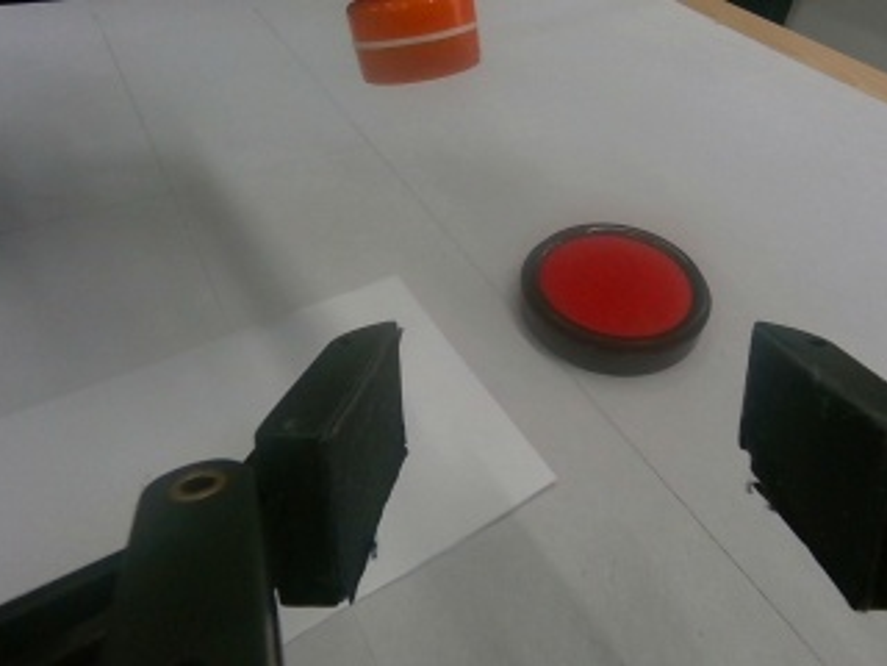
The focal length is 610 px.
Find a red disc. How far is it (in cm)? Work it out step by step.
Pixel: (613, 284)
Endpoints: (542, 271), (691, 301)
Size in pixels = sqrt((691 - 542)^2 + (301 - 271)^2) = 152 px
Actual size: about 5.5 cm
Distance from the camera = focal length * actual size / size in pixels = 610 * 5.5 / 152 = 22.1 cm
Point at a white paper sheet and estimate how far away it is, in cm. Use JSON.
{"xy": [42, 478], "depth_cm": 16.6}
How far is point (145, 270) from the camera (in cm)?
22.6
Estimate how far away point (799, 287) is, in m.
0.243
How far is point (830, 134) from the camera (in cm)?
33.4
